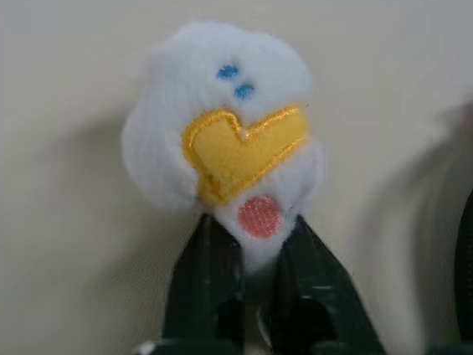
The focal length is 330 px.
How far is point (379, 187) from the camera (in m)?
0.11
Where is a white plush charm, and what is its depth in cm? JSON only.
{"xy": [218, 122], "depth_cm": 7.4}
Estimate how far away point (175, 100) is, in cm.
7.5
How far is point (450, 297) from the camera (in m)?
0.10
